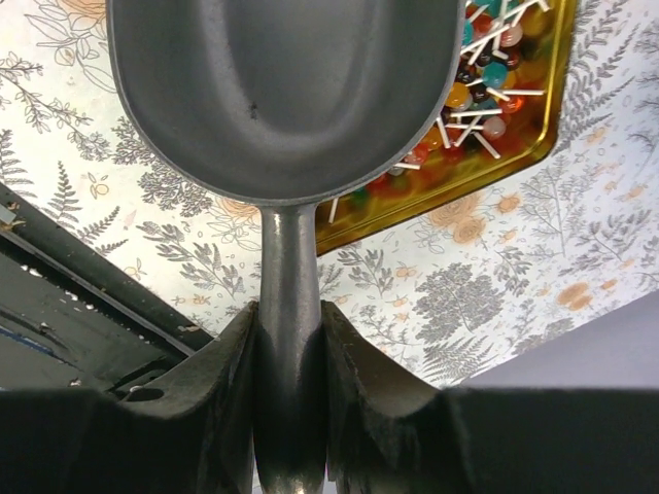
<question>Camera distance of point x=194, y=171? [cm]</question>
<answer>10.7 cm.</answer>
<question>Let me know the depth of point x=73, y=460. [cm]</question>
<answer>3.1 cm.</answer>
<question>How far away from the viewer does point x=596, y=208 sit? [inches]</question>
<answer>17.5 in.</answer>
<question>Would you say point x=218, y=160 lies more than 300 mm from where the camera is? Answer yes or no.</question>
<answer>No.</answer>
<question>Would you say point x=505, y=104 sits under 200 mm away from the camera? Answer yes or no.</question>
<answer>No.</answer>
